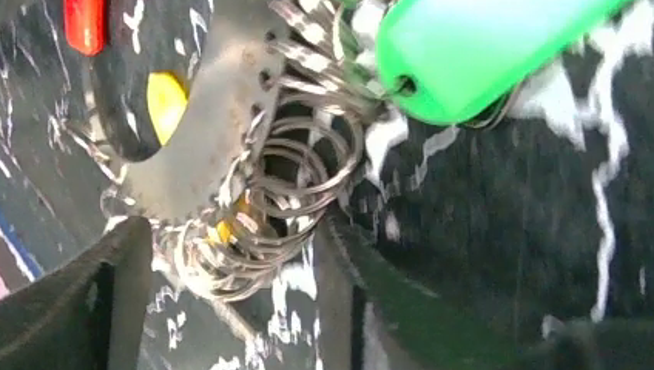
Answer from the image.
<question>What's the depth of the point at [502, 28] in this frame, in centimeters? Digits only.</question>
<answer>9.6</answer>
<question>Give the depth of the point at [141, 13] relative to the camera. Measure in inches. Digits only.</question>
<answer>6.8</answer>
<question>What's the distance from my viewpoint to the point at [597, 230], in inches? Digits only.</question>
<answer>4.3</answer>
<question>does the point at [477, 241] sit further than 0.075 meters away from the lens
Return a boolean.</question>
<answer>true</answer>
